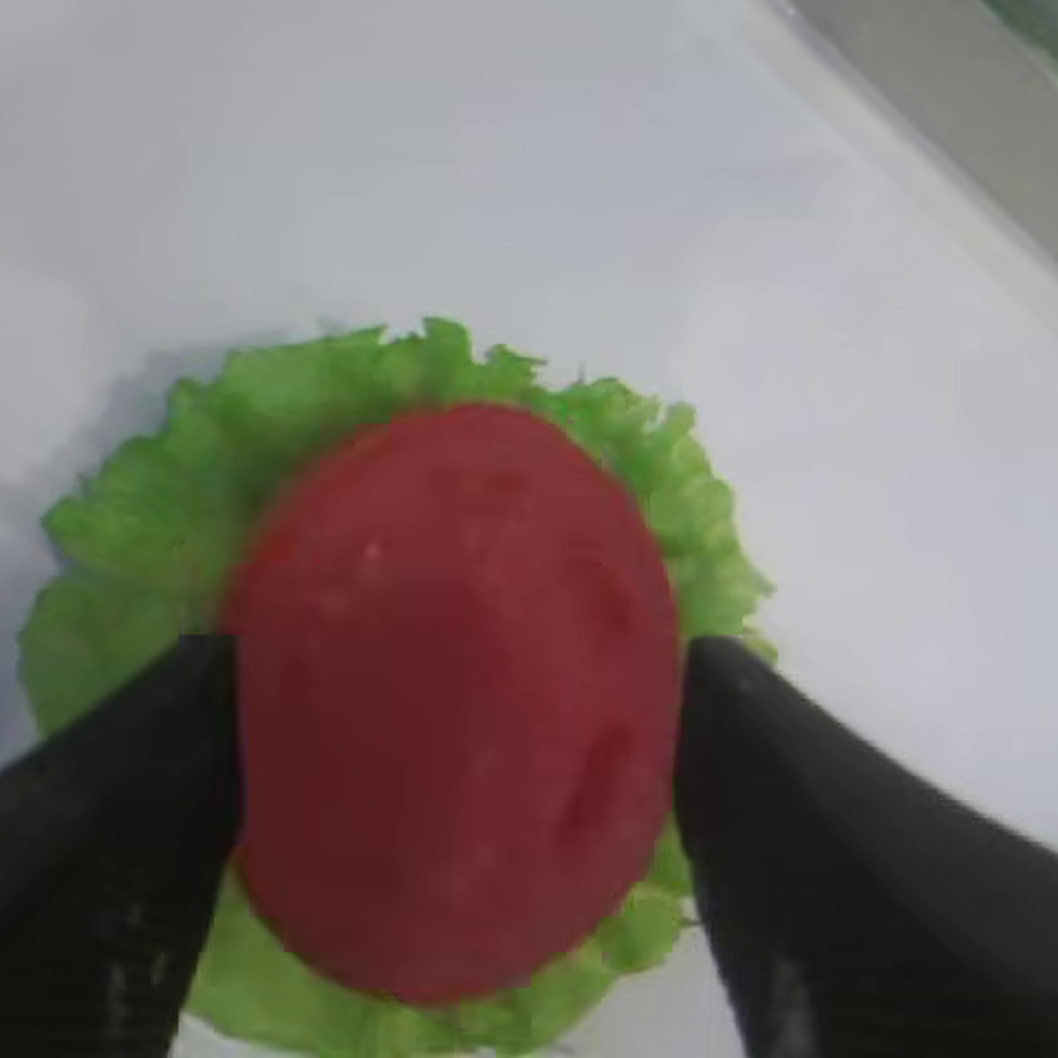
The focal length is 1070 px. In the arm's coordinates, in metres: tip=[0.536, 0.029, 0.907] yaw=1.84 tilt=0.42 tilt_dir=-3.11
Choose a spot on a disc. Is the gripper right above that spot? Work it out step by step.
Disc: at (448, 704)
Going straight down, the gripper lands at: (461, 713)
Error right in the picture ≈ -0.002 m
Error up in the picture ≈ 0.001 m
Picture right, in the arm's axes = (cos(yaw), sin(yaw)) = (cos(1.84), sin(1.84)) = (-0.266, 0.964)
Picture up, in the arm's axes = (-sin(yaw), cos(yaw)) = (-0.964, -0.266)
Move = error right × picture right + error up × picture up = -0.002 × (-0.266, 0.964) + 0.001 × (-0.964, -0.266) = (0.000, -0.002) m
Goal = tip + move = (0.536, 0.029) + (0.000, -0.002) = (0.536, 0.027) m
Length of the move = √(0.000² + (-0.002)²) = 0.002 m
Lined up (within 0.02 m)? 0.002 < 0.02, so yes
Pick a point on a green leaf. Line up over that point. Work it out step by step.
Green leaf: at (120, 574)
Going straight down, the gripper lands at: (461, 713)
Error right in the picture ≈ -0.048 m
Error up in the picture ≈ 0.014 m
Picture right, in the arm's axes = (cos(yaw), sin(yaw)) = (cos(1.84), sin(1.84)) = (-0.266, 0.964)
Picture up, in the arm's axes = (-sin(yaw), cos(yaw)) = (-0.964, -0.266)
Move = error right × picture right + error up × picture up = -0.048 × (-0.266, 0.964) + 0.014 × (-0.964, -0.266) = (-0.001, -0.050) m
Goal = tip + move = (0.536, 0.029) + (-0.001, -0.050) = (0.535, -0.021) m
Length of the move = √((-0.001)² + (-0.050)²) = 0.050 m
Lined up to begin with (within 0.02 m)? 0.050 ≥ 0.02, so no
